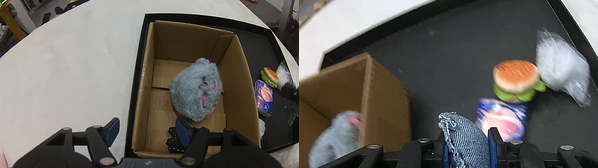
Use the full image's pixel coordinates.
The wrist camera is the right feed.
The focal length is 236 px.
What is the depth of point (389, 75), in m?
0.23
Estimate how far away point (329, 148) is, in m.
0.19
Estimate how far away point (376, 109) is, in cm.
19.4
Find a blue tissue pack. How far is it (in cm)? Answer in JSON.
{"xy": [504, 118], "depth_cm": 22.0}
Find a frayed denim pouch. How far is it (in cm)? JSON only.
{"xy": [470, 150], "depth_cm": 11.2}
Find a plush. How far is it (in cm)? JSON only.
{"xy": [334, 140], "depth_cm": 19.6}
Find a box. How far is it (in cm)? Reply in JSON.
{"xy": [384, 93], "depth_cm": 21.5}
